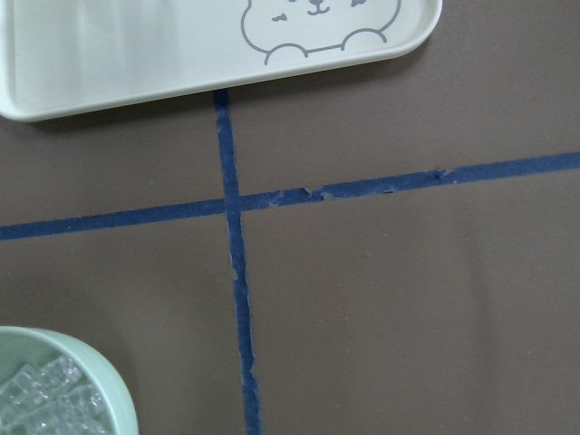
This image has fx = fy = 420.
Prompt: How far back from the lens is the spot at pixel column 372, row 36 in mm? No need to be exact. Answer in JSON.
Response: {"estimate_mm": 267}

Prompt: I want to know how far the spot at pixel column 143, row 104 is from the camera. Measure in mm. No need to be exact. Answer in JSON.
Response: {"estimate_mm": 286}

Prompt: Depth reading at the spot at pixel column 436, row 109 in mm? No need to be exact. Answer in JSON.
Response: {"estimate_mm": 259}

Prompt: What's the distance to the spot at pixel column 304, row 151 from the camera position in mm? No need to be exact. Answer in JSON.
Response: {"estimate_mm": 268}

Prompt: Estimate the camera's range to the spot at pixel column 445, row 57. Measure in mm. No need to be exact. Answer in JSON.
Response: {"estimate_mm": 262}

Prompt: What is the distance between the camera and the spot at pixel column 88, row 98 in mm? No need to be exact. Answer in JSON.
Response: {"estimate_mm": 289}

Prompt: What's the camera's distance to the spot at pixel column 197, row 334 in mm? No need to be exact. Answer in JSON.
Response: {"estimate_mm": 266}

